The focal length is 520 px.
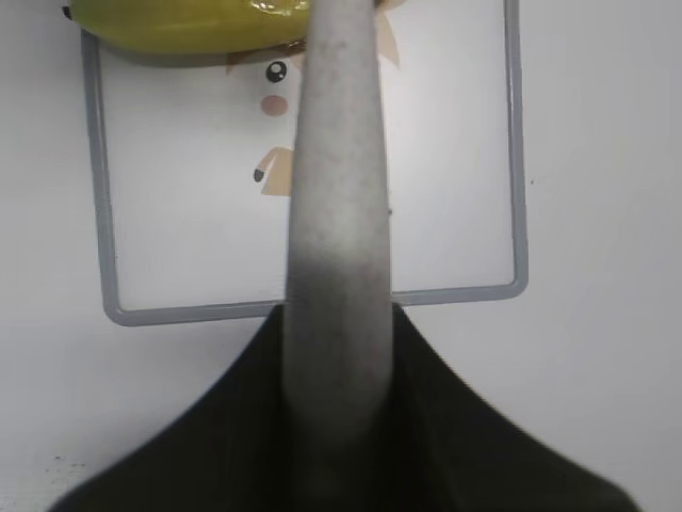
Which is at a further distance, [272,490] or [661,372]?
[661,372]

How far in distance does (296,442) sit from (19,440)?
0.263 meters

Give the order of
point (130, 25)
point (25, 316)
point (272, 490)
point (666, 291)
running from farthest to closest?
1. point (666, 291)
2. point (25, 316)
3. point (130, 25)
4. point (272, 490)

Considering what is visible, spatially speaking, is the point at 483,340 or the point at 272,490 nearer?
the point at 272,490

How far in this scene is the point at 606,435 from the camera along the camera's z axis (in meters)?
0.298

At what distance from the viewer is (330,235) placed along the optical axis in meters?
0.075

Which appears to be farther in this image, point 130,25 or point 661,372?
point 661,372

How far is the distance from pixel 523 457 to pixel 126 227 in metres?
0.246

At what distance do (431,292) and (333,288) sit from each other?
21.4cm

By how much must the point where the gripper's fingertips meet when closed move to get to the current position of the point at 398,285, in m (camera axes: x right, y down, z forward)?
(0.031, 0.001, 0.159)

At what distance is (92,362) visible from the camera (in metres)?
0.276

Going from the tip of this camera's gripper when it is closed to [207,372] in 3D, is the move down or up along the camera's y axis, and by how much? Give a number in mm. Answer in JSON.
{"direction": "down", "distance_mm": 48}

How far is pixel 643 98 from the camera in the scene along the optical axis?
28.4 cm

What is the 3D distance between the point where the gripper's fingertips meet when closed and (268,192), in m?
0.163

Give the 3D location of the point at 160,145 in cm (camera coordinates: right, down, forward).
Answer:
(-9.3, -4.6, 26.7)

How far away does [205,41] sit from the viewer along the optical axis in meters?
0.242

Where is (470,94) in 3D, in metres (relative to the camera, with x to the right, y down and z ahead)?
(0.067, -0.075, 0.276)

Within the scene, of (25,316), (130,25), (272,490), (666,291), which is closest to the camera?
(272,490)

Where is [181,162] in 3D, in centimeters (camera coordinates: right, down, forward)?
(-8.3, -3.8, 26.8)

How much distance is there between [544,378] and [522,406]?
0.79 inches

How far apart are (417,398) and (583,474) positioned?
0.98 inches

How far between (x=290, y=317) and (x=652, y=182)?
0.908 ft

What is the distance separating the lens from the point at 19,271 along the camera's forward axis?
0.270 m

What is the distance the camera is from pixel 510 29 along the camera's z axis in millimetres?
276

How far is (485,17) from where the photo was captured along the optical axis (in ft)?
0.901

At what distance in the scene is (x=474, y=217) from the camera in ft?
0.921

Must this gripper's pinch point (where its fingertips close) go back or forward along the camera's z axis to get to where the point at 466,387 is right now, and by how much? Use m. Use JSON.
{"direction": "back", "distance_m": 0.038}
